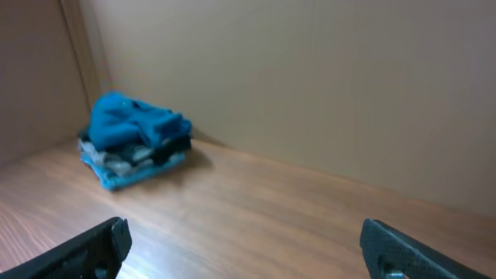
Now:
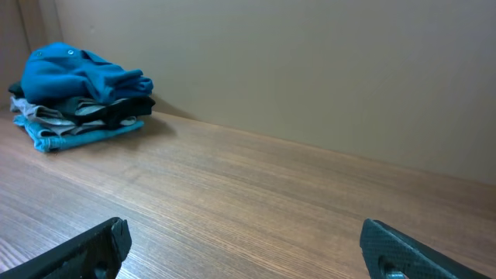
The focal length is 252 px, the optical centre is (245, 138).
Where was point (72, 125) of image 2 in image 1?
[129, 166]
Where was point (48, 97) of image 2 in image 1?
[110, 145]
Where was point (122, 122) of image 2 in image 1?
[167, 159]
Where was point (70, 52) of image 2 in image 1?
[124, 103]
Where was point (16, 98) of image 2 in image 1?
[83, 141]
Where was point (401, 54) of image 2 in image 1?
[418, 103]
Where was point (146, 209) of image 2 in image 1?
[199, 249]
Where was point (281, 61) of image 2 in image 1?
[306, 103]
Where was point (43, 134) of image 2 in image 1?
[107, 175]
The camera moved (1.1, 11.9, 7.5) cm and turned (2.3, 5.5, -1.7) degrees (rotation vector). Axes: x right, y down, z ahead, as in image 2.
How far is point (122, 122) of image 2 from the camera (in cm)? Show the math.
Match in image 1: (167, 159)
Lens distortion: small
Without the rotation = (167, 159) rotated by (-2.3, -5.5, 1.7) degrees = (138, 167)
Disparity in y = 167 − 122 = 45 px
Pixels from centre = 167 − 138 = 29 px
Depth = (focal length × move down − pixels from centre × move ahead) ÷ disparity = (252 × 11.9 − 29 × 7.5) ÷ 45 = (2998.8 − 217.5) ÷ 45 = 2781.3 ÷ 45 = 61.8 cm
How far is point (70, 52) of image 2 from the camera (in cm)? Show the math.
Match in image 1: (124, 103)
Lens distortion: small
Without the rotation = (124, 103) rotated by (-2.3, -5.5, 1.7) degrees = (94, 108)
Disparity in y = 108 − 52 = 56 px
Pixels from centre = 108 − 138 = -30 px
Depth = (focal length × move down − pixels from centre × move ahead) ÷ disparity = (252 × 11.9 − (-30) × 7.5) ÷ 56 = (2998.8 − (-225)) ÷ 56 = 3223.8 ÷ 56 = 57.6 cm
